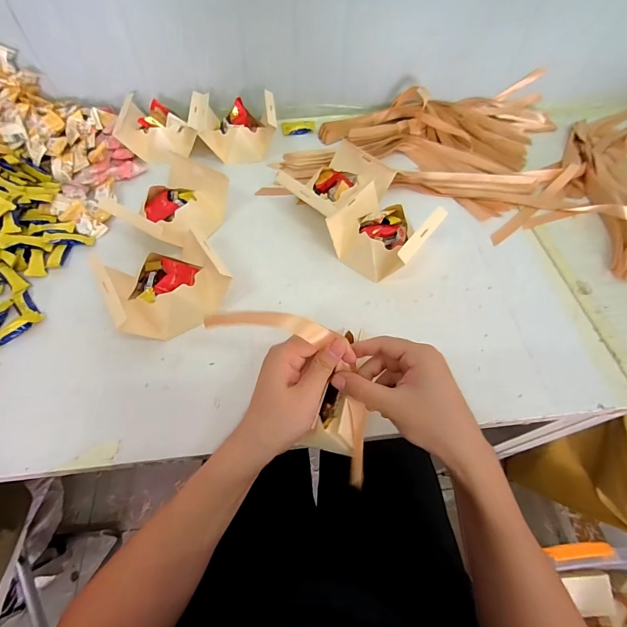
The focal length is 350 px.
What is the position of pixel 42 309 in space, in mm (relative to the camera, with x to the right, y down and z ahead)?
(-379, -5, 483)

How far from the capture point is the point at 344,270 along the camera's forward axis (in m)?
0.54

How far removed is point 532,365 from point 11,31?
1.00 meters

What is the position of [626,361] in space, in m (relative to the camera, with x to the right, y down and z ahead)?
(0.421, 0.064, 0.464)

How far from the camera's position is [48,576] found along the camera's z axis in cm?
72.5

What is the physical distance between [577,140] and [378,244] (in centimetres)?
57.7

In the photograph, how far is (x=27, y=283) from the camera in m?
0.51

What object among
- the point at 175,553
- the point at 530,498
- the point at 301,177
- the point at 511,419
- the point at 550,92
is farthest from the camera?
the point at 530,498

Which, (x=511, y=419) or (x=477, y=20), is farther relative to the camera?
(x=477, y=20)

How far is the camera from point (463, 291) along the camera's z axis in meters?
0.51

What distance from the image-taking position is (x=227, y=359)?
0.45 m

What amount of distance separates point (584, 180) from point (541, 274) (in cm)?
26.9

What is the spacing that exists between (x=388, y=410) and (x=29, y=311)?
495mm

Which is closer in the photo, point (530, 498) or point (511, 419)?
point (511, 419)

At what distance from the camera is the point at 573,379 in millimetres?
454

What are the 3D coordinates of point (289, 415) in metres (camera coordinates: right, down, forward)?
(-0.022, 0.092, 0.312)

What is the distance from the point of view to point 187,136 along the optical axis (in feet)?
2.20

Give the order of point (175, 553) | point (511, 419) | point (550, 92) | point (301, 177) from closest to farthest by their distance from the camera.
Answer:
point (175, 553)
point (511, 419)
point (301, 177)
point (550, 92)

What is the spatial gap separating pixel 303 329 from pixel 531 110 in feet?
2.63

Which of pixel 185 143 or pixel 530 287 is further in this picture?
pixel 185 143

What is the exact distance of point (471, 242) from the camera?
57.9cm

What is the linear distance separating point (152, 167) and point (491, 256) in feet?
2.08

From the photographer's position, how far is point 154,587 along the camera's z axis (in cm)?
30.9
